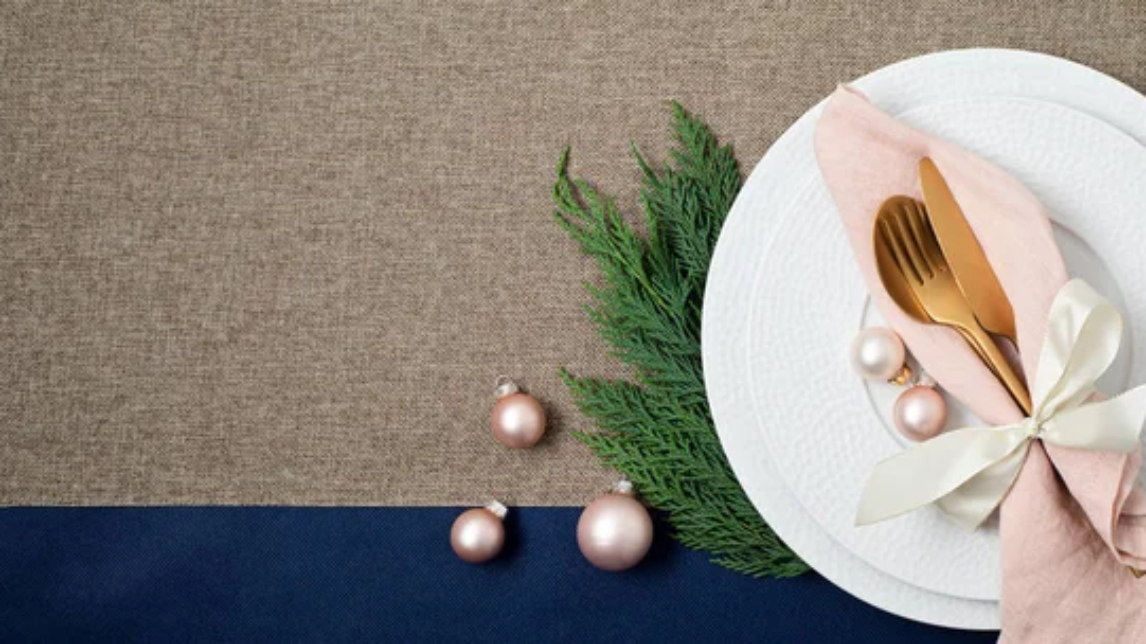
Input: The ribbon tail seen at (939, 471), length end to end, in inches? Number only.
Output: 3.4
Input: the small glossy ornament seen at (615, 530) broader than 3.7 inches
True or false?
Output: False
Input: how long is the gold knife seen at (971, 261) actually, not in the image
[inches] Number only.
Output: 8.9
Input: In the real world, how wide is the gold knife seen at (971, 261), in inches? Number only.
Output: 0.7
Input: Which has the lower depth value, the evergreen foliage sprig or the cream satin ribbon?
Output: cream satin ribbon
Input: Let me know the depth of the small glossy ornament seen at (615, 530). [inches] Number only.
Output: 33.2
